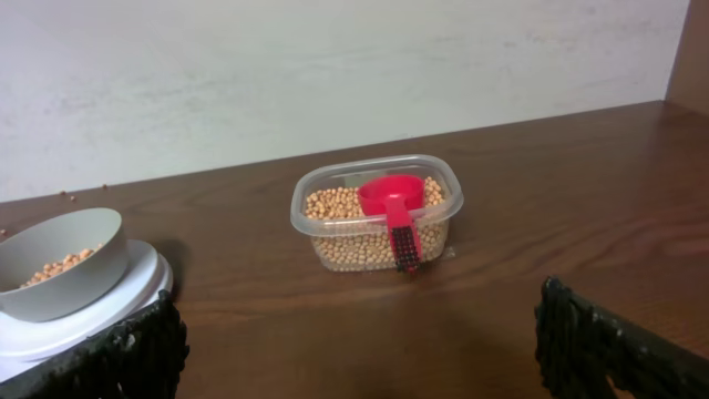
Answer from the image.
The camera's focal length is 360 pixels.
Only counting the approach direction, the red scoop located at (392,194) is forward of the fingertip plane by twenty-five centimetres.
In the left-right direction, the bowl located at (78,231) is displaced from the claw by twenty-eight centimetres to the left.
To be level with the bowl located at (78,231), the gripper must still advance twenty-four centimetres.
